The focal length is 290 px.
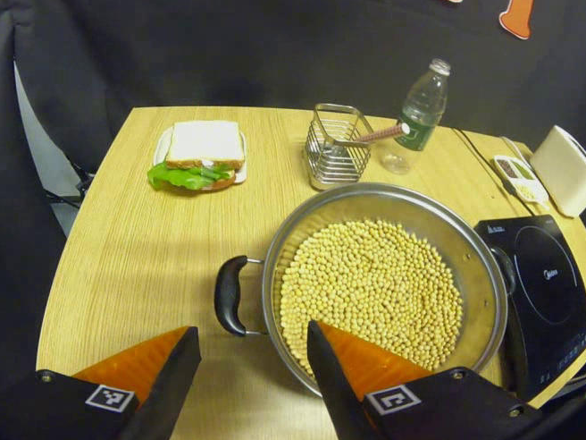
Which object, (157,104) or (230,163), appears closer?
(230,163)

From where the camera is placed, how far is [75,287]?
234mm

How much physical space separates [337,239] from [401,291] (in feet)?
0.347

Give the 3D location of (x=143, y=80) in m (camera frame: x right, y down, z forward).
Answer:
(-0.324, -0.350, 0.500)

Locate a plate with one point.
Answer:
(162, 148)

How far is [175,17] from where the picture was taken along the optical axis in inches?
15.13

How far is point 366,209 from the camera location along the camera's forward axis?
1.095 feet

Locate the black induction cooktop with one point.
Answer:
(544, 299)

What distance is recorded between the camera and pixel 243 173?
38.0 cm

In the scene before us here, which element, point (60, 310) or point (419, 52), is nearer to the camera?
point (60, 310)

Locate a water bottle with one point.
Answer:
(419, 115)

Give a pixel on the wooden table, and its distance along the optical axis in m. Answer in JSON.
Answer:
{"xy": [142, 263], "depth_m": 0.276}

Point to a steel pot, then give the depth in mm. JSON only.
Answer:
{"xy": [383, 290], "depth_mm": 307}

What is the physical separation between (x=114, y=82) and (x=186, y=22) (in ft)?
0.782

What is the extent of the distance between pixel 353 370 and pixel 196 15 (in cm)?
61.9

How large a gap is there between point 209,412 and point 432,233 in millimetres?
328

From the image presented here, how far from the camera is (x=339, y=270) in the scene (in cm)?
31.0

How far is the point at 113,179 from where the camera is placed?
0.342 meters

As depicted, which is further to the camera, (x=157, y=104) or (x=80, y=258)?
(x=157, y=104)

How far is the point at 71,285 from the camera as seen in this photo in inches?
9.21

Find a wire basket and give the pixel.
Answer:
[334, 148]

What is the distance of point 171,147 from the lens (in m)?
0.340

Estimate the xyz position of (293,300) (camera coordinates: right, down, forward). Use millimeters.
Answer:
(2, 91, 277)
